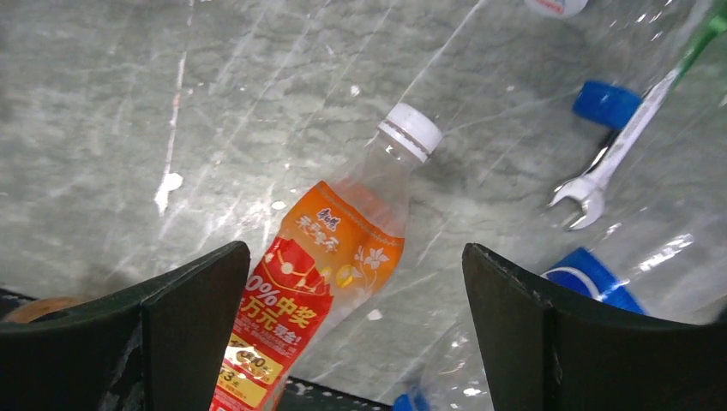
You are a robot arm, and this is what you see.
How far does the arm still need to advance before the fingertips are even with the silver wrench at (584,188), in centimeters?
7.8 cm
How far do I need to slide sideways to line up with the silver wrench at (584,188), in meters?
right 0.142 m
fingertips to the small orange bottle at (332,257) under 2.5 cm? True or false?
true
